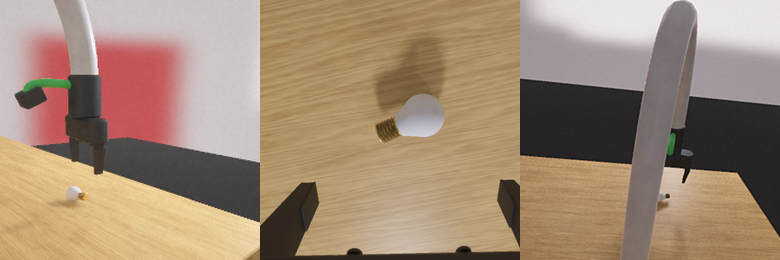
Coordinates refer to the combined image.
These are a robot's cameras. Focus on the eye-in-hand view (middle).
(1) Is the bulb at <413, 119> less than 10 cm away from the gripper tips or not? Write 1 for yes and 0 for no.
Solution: 1
